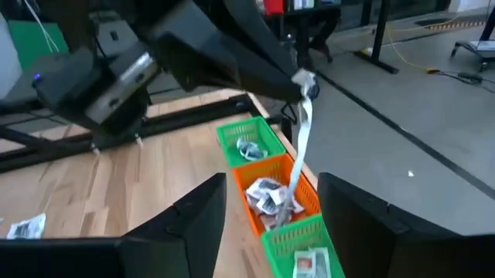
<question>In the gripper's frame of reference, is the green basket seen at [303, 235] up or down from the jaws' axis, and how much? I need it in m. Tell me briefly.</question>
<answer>Move 0.21 metres down.</answer>
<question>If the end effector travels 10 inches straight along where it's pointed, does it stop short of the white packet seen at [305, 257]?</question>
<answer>No</answer>
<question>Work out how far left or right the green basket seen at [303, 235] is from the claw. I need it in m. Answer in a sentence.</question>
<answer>In the left-right direction, the green basket seen at [303, 235] is displaced from the claw by 0.06 metres to the right.</answer>
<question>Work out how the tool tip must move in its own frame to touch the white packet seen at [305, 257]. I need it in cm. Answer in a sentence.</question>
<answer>Shift 7 centimetres to the right, 23 centimetres down and 18 centimetres forward.</answer>
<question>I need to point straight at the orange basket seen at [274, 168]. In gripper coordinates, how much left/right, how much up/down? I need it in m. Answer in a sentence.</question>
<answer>It's 0.03 metres to the right and 0.17 metres down in the gripper's frame.</answer>
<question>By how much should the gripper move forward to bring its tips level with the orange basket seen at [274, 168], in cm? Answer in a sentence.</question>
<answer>To be level with the orange basket seen at [274, 168], the gripper must still advance 34 centimetres.</answer>
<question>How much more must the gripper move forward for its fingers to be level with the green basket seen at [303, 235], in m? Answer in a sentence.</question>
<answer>The gripper's remaining advance to be level with the green basket seen at [303, 235] is 0.20 metres.</answer>
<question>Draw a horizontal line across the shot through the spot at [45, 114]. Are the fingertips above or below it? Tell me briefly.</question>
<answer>The fingertips appear below the spot at [45, 114] in the shot.</answer>
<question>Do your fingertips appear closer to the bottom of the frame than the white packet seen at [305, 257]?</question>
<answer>No.</answer>
